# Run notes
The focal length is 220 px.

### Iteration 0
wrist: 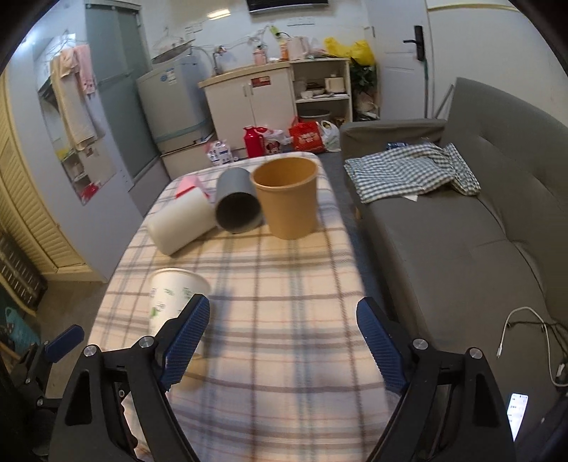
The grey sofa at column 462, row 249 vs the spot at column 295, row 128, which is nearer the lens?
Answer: The grey sofa at column 462, row 249
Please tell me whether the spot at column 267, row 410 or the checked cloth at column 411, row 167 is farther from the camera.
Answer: The checked cloth at column 411, row 167
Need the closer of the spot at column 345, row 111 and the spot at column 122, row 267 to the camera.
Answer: The spot at column 122, row 267

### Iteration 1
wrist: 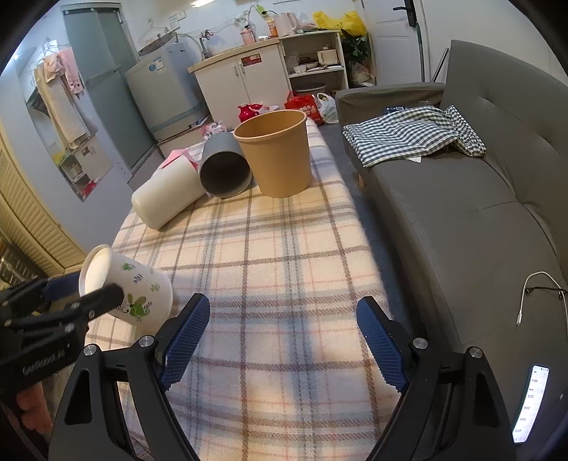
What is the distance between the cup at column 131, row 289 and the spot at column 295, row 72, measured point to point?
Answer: 194.4 cm
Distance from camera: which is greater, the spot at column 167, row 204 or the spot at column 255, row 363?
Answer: The spot at column 167, row 204
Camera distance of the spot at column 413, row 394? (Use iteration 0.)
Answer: 4.6 cm
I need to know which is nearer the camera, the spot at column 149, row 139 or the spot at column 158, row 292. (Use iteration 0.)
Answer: The spot at column 158, row 292
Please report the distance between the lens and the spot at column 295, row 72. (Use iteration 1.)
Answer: 144.4 cm
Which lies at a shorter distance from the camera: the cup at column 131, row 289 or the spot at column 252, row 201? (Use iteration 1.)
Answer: The cup at column 131, row 289
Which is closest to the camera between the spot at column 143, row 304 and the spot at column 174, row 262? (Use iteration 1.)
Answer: The spot at column 143, row 304
